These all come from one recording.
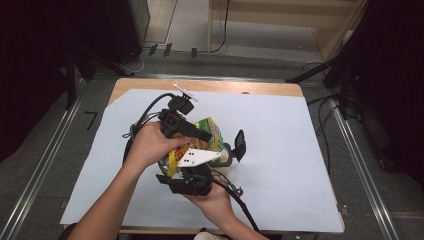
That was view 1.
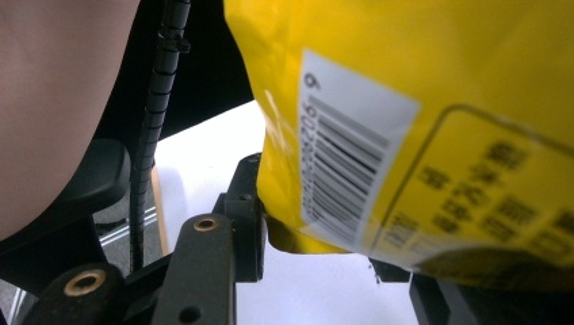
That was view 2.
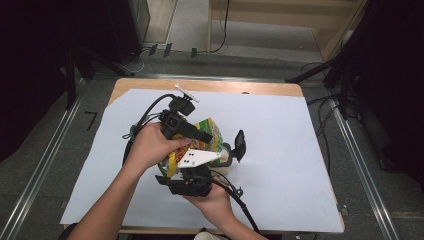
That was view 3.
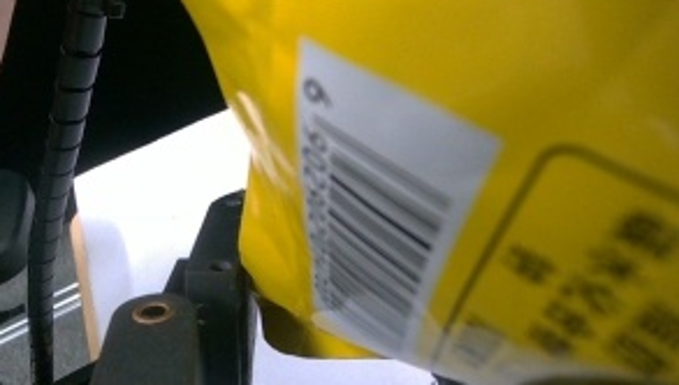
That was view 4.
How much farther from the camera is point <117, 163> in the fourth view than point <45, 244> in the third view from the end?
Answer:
4.1 in.
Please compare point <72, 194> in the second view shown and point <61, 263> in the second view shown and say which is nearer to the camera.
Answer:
Point <72, 194> in the second view shown.
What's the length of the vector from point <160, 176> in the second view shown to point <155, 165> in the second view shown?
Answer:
0.9 in.
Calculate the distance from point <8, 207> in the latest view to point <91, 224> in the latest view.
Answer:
2.8 in.
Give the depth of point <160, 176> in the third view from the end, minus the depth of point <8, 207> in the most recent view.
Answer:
2.9 in.
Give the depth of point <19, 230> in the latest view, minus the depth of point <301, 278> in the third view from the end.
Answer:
1.3 in.
